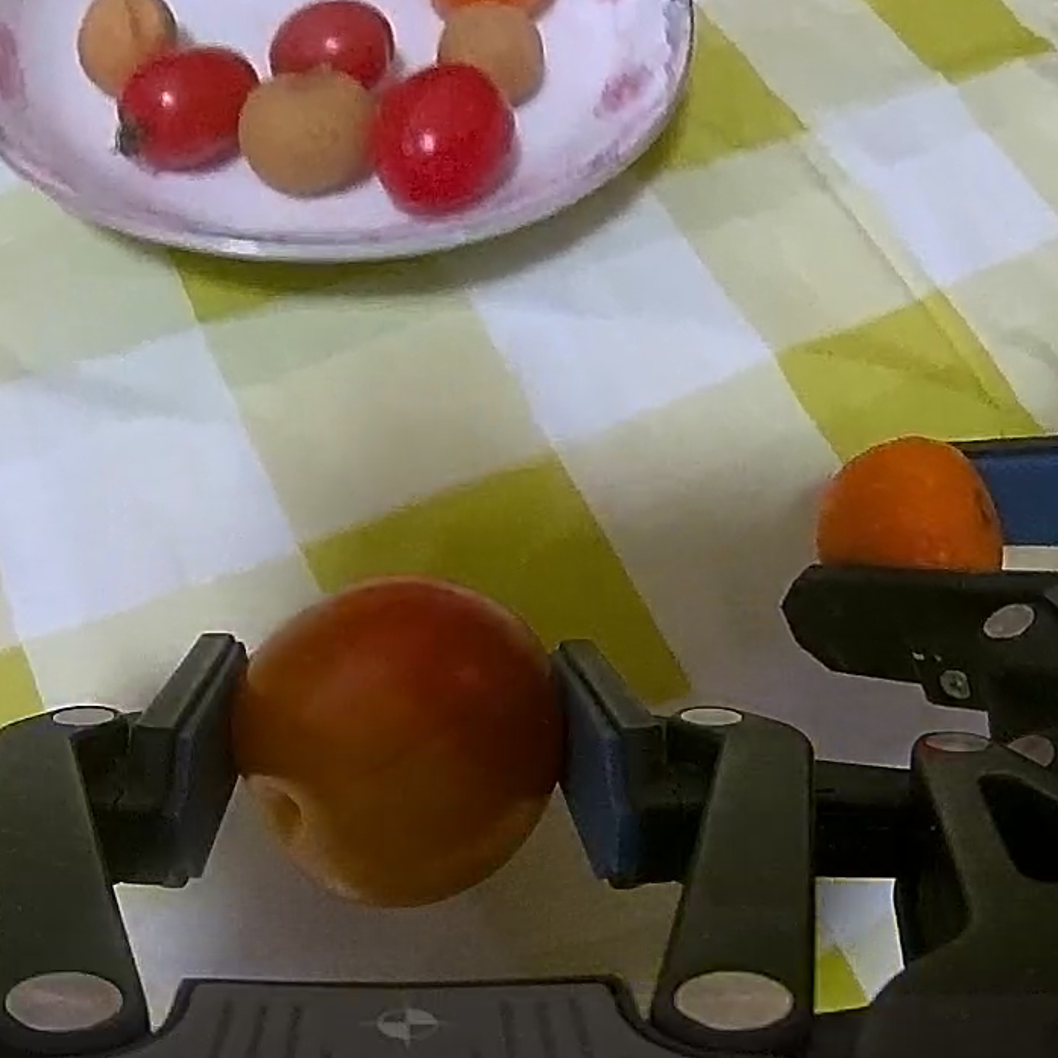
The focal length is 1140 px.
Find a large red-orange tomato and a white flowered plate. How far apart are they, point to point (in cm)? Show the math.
Large red-orange tomato: at (395, 717), depth ≈ 12.4 cm
White flowered plate: at (623, 94), depth ≈ 25.8 cm
Offset across the image ≈ 12.0 cm
Depth offset = 25.8 − 12.4 = 13.4 cm
Straight-line distance = √(offset across the image² + depth offset²) = √(12.0² + 13.4²) = 18.0 cm
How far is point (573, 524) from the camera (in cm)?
22.5
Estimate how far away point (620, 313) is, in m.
0.252
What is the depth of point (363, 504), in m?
0.225
